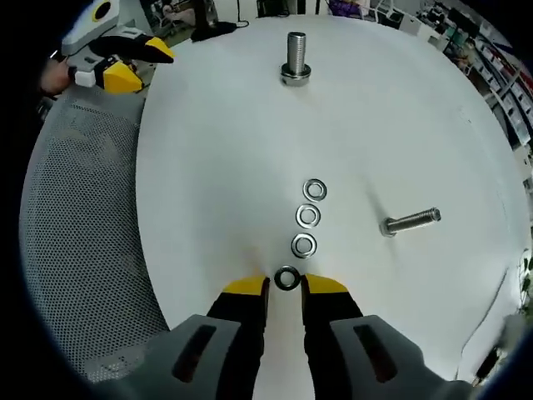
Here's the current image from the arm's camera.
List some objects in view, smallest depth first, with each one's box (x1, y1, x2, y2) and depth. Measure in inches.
silver metal bolt: [380, 208, 441, 238], 4.8 in
silver metal bolt: [281, 32, 311, 87], 6.4 in

